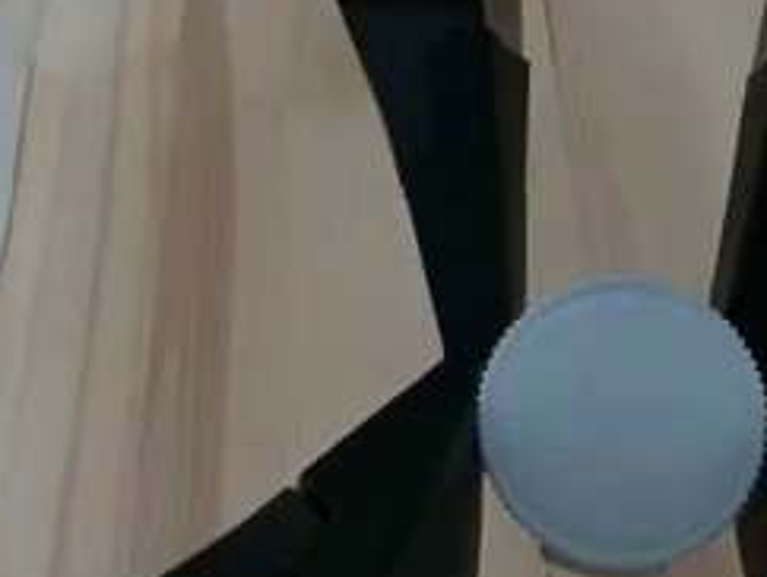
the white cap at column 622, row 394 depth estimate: 0.11 m
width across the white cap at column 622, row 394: 0.03 m
